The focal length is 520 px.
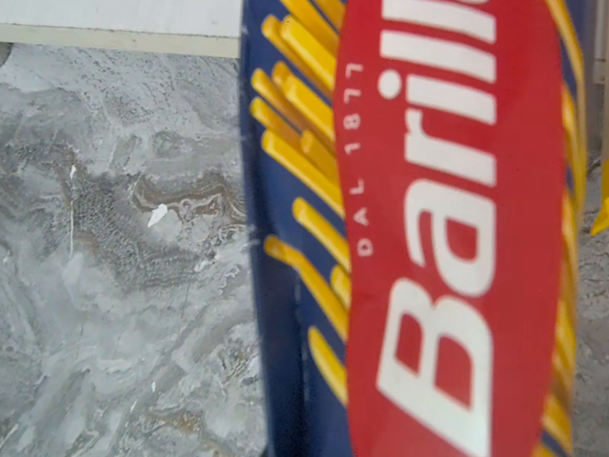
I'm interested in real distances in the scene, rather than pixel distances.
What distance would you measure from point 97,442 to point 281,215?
22.6cm

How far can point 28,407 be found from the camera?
0.290 m

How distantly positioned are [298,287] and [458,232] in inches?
1.08

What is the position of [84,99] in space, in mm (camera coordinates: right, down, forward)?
(-128, -74, 330)

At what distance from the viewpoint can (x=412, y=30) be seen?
77mm

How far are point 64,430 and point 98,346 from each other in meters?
0.037

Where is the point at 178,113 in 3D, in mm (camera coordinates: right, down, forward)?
(-69, -63, 306)

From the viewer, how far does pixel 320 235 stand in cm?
8.2

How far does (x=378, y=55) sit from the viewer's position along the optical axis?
0.258 ft

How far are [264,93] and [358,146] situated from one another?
21mm

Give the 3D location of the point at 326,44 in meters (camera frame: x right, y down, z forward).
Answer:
(0.004, -0.028, 0.083)

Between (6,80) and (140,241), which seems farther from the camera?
(6,80)

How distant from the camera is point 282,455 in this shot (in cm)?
8.3

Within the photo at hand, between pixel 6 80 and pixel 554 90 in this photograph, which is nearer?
pixel 554 90

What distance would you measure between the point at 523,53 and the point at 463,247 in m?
0.029

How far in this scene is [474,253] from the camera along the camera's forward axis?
0.069 m

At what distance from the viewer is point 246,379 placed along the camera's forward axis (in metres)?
0.256

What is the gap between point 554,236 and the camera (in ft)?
0.216

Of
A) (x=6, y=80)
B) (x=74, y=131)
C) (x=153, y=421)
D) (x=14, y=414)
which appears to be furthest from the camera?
(x=6, y=80)

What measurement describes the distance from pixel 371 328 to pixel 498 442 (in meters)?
0.021

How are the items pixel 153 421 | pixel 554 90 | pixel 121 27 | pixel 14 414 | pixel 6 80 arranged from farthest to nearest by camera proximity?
1. pixel 6 80
2. pixel 14 414
3. pixel 153 421
4. pixel 121 27
5. pixel 554 90

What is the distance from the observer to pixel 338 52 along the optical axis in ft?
0.269

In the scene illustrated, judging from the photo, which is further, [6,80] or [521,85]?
[6,80]
